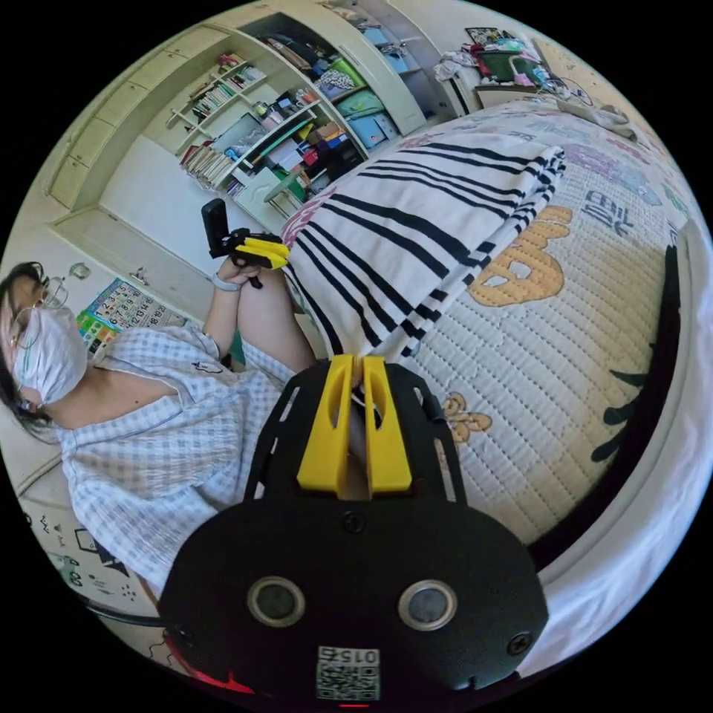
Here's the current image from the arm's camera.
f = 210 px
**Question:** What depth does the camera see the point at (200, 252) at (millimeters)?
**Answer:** approximately 1719 millimeters

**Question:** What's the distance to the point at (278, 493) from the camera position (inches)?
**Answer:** approximately 2.1 inches

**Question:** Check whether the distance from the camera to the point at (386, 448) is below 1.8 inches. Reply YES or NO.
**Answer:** NO

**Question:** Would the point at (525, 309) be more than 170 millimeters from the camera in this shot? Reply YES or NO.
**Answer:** NO

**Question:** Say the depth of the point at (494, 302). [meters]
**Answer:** approximately 0.127 meters

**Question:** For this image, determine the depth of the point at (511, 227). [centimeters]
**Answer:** approximately 12.7 centimeters

